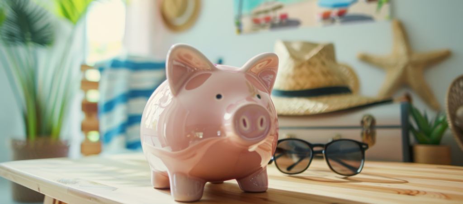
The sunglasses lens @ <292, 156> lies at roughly 65.3 cm from the camera.
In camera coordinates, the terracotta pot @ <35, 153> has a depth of 140.3 cm.
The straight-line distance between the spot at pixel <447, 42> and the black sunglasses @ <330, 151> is 75.6 cm.
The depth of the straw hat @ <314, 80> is 102.5 cm.
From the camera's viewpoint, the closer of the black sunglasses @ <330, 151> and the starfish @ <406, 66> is the black sunglasses.
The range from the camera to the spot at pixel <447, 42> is 121.5 cm.
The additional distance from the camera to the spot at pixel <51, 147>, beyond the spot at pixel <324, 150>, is 79.3 cm.
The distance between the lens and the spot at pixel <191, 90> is 49.2 cm.
